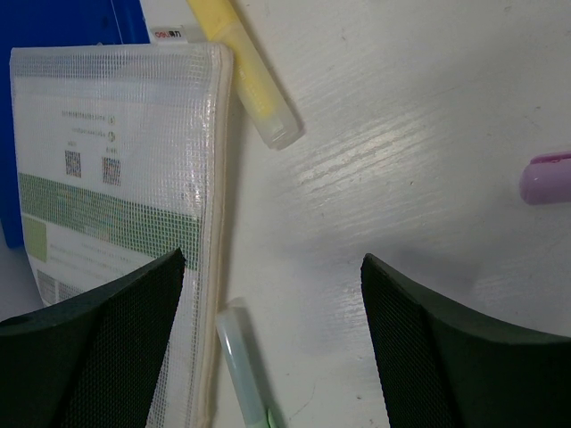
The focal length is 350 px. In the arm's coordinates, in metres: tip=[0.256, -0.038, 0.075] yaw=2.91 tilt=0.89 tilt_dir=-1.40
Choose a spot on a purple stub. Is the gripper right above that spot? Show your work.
Purple stub: at (546, 178)
Going straight down, the gripper lands at: (324, 238)
Gap right in the image ~ 0.105 m
Gap up in the image ~ 0.034 m
Image right, in the arm's axes = (cos(yaw), sin(yaw)) = (cos(2.91), sin(2.91)) = (-0.973, 0.230)
Image up, in the arm's axes = (-sin(yaw), cos(yaw)) = (-0.230, -0.973)
Move = gap right * image right + gap up * image up = 0.105 * (-0.973, 0.230) + 0.034 * (-0.230, -0.973) = (-0.110, -0.009) m
New position = tip + move = (0.256, -0.038) + (-0.110, -0.009) = (0.146, -0.047) m
Distance to move = sqrt((-0.110)**2 + (-0.009)**2) = 0.110 m
Lined up (within 0.02 m)? 0.110 >= 0.02, so no
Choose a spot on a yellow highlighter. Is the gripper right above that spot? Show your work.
Yellow highlighter: at (268, 111)
Going straight down, the gripper lands at: (324, 238)
Gap right in the image ~ -0.031 m
Gap up in the image ~ 0.074 m
Image right, in the arm's axes = (cos(yaw), sin(yaw)) = (cos(2.91), sin(2.91)) = (-0.973, 0.230)
Image up, in the arm's axes = (-sin(yaw), cos(yaw)) = (-0.230, -0.973)
Move = gap right * image right + gap up * image up = -0.031 * (-0.973, 0.230) + 0.074 * (-0.230, -0.973) = (0.013, -0.079) m
New position = tip + move = (0.256, -0.038) + (0.013, -0.079) = (0.269, -0.117) m
Distance to move = sqrt(0.013**2 + (-0.079)**2) = 0.080 m
Lined up (within 0.02 m)? 0.080 >= 0.02, so no
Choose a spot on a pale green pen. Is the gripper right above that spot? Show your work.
Pale green pen: at (256, 415)
Going straight down, the gripper lands at: (324, 238)
Gap right in the image ~ -0.039 m
Gap up in the image ~ -0.117 m
Image right, in the arm's axes = (cos(yaw), sin(yaw)) = (cos(2.91), sin(2.91)) = (-0.973, 0.230)
Image up, in the arm's axes = (-sin(yaw), cos(yaw)) = (-0.230, -0.973)
Move = gap right * image right + gap up * image up = -0.039 * (-0.973, 0.230) + (-0.117) * (-0.230, -0.973) = (0.065, 0.105) m
New position = tip + move = (0.256, -0.038) + (0.065, 0.105) = (0.321, 0.067) m
Distance to move = sqrt(0.065**2 + 0.105**2) = 0.123 m
Lined up (within 0.02 m)? 0.123 >= 0.02, so no
